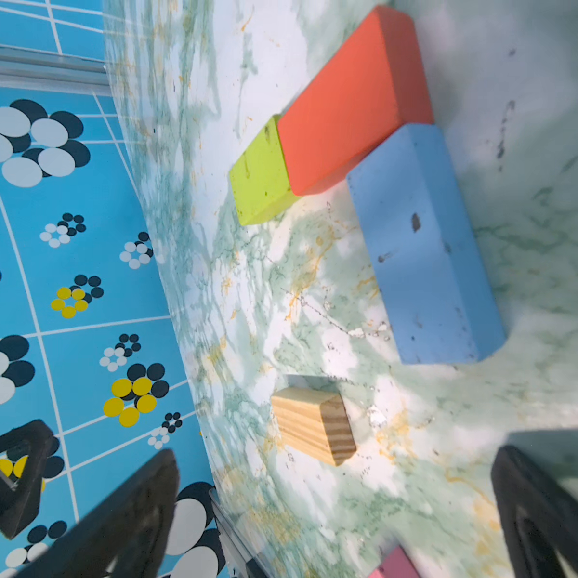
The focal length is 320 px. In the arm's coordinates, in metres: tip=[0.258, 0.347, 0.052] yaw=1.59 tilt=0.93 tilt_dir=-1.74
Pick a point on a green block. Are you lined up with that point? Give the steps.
Green block: pixel (258, 175)
Where the gripper would land if lowered vertically: (421, 406)
Gap right in the picture ~ -0.089 m
Gap up in the picture ~ 0.076 m
Picture right, in the arm's axes = (cos(yaw), sin(yaw)) = (cos(1.59), sin(1.59)) = (-0.019, 1.000)
Picture up, in the arm's axes = (-sin(yaw), cos(yaw)) = (-1.000, -0.019)
Move = gap right * picture right + gap up * picture up = -0.089 * (-0.019, 1.000) + 0.076 * (-1.000, -0.019) = (-0.074, -0.090) m
Target = tip + move = (0.258, 0.347) + (-0.074, -0.090) = (0.184, 0.257) m
Length of the move = sqrt((-0.074)**2 + (-0.090)**2) = 0.117 m
Lined up (within 0.02 m)? 0.117 >= 0.02, so no
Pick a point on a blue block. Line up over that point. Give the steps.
Blue block: pixel (445, 320)
Where the gripper would land if lowered vertically: (421, 406)
Gap right in the picture ~ 0.015 m
Gap up in the picture ~ 0.042 m
Picture right, in the arm's axes = (cos(yaw), sin(yaw)) = (cos(1.59), sin(1.59)) = (-0.019, 1.000)
Picture up, in the arm's axes = (-sin(yaw), cos(yaw)) = (-1.000, -0.019)
Move = gap right * picture right + gap up * picture up = 0.015 * (-0.019, 1.000) + 0.042 * (-1.000, -0.019) = (-0.042, 0.014) m
Target = tip + move = (0.258, 0.347) + (-0.042, 0.014) = (0.216, 0.361) m
Length of the move = sqrt((-0.042)**2 + 0.014**2) = 0.044 m
Lined up before moving (within 0.02 m)? 0.044 >= 0.02, so no
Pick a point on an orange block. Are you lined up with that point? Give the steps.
Orange block: pixel (368, 95)
Where the gripper would land if lowered vertically: (421, 406)
Gap right in the picture ~ -0.015 m
Gap up in the picture ~ 0.097 m
Picture right, in the arm's axes = (cos(yaw), sin(yaw)) = (cos(1.59), sin(1.59)) = (-0.019, 1.000)
Picture up, in the arm's axes = (-sin(yaw), cos(yaw)) = (-1.000, -0.019)
Move = gap right * picture right + gap up * picture up = -0.015 * (-0.019, 1.000) + 0.097 * (-1.000, -0.019) = (-0.097, -0.017) m
Target = tip + move = (0.258, 0.347) + (-0.097, -0.017) = (0.161, 0.330) m
Length of the move = sqrt((-0.097)**2 + (-0.017)**2) = 0.098 m
Lined up (within 0.02 m)? 0.098 >= 0.02, so no
